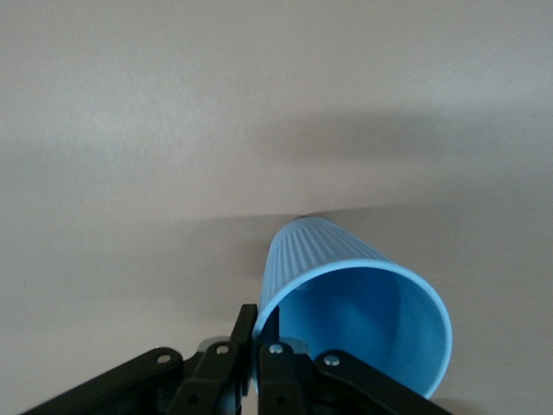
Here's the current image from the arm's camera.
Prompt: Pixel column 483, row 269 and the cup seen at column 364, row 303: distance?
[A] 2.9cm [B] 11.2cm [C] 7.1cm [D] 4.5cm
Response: B

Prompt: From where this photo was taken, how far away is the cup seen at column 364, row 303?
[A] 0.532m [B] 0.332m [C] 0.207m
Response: C

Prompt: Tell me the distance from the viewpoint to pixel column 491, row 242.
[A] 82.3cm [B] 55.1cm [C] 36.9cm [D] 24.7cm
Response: D

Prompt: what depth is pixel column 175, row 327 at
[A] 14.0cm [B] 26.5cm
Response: B

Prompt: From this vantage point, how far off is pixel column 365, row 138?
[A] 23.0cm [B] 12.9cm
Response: A

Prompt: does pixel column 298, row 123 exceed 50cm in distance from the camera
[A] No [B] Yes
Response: A

